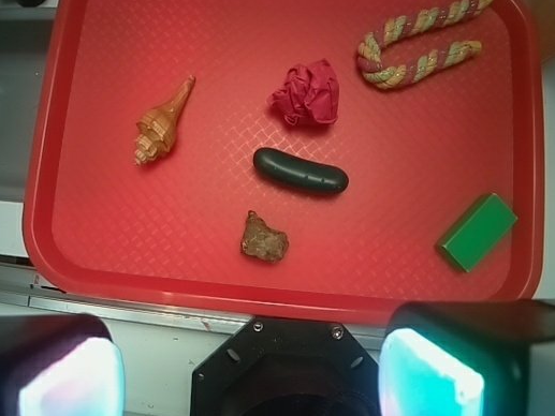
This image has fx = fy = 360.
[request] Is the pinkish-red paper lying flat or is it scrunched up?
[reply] It is scrunched up into a ball.
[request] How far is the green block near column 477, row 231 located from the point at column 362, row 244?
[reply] roughly 8.9 cm
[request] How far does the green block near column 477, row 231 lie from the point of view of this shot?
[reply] roughly 28.7 cm
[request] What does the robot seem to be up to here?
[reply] Picking or sorting small objects
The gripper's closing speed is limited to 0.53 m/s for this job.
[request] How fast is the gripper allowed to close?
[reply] It may close at up to 0.53 m/s.
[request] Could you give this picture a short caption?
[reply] Assorted small items on a tray
